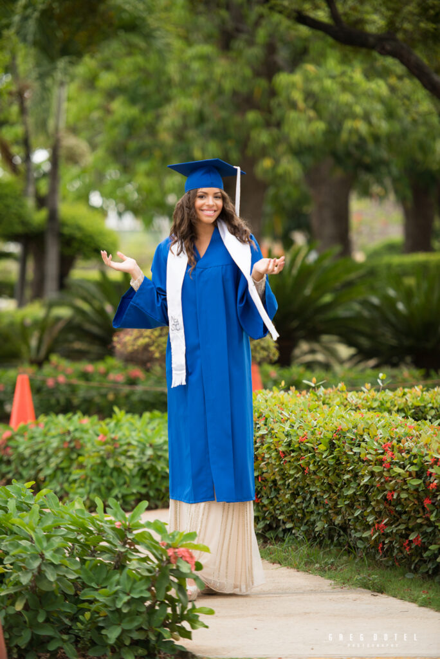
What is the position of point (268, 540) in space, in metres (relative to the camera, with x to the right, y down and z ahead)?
(0.31, 1.34, 9.68)

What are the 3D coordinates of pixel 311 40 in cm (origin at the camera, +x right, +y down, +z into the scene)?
(148, -468, 2467)

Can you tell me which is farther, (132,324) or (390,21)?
(390,21)

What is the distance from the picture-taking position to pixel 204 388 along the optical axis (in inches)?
297

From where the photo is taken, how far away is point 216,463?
292 inches

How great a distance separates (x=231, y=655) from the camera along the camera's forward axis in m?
5.99

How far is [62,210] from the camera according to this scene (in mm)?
34125

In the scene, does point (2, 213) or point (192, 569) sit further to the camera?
point (2, 213)

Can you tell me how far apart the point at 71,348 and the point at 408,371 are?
5623 mm

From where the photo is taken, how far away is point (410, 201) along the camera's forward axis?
4137 centimetres

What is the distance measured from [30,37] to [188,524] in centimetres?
1377

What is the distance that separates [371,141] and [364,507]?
61.6 feet

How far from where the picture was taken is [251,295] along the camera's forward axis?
24.3 ft

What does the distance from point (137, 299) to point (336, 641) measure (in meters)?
2.36

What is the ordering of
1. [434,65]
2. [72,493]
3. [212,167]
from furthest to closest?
[434,65] > [72,493] > [212,167]

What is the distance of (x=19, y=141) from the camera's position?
4431 cm

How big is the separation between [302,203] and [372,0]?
28653mm

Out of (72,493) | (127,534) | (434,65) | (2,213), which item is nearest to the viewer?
(127,534)

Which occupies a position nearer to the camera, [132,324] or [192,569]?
[192,569]

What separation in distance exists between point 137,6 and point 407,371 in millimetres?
8749

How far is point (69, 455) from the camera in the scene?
11.8 meters

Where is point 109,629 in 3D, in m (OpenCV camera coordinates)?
(-0.40, 1.09, 5.52)

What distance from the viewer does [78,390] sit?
54.7 feet
